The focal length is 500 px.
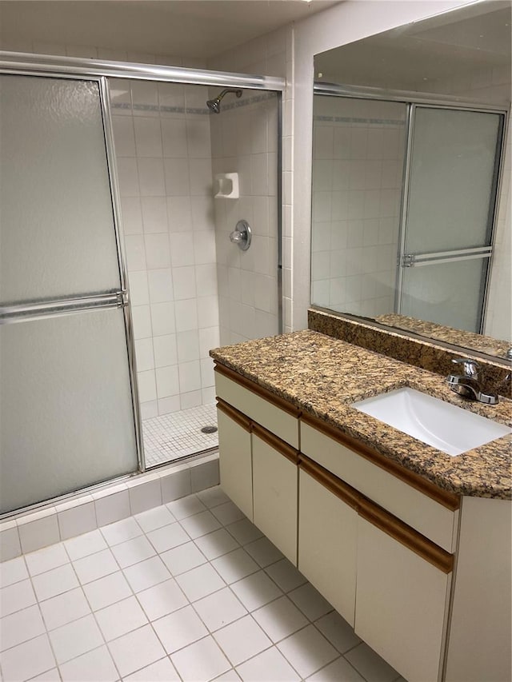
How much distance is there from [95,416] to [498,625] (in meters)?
1.64

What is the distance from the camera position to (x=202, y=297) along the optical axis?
3.10 m

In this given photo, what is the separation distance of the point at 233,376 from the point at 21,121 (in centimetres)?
118

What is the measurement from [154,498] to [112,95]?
6.61 feet

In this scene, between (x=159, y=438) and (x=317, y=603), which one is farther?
(x=159, y=438)

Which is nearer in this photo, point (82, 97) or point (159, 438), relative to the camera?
point (82, 97)

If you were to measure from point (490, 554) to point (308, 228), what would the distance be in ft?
5.00

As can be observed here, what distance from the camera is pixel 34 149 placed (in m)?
1.81

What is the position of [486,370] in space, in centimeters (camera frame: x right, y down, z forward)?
(72, 9, 158)

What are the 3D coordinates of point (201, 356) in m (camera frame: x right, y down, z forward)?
(-0.35, 0.10, 3.19)

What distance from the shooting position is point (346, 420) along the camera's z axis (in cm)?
139

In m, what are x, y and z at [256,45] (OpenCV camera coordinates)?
(0.00, -1.35, 2.29)

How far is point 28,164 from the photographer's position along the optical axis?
1806mm

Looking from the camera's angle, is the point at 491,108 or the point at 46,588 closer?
the point at 491,108

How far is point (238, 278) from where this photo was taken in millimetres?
2881

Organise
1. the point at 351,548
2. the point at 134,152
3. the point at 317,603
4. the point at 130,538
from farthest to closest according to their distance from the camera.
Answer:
1. the point at 134,152
2. the point at 130,538
3. the point at 317,603
4. the point at 351,548

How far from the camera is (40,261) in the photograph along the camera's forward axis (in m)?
1.90

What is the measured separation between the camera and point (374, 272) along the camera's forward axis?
2.03m

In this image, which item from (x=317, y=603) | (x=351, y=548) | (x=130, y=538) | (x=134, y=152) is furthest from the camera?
(x=134, y=152)

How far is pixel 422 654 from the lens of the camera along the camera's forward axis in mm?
1271

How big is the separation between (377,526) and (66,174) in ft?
5.30

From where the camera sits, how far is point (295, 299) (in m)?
2.37

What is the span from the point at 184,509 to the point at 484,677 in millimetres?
1395
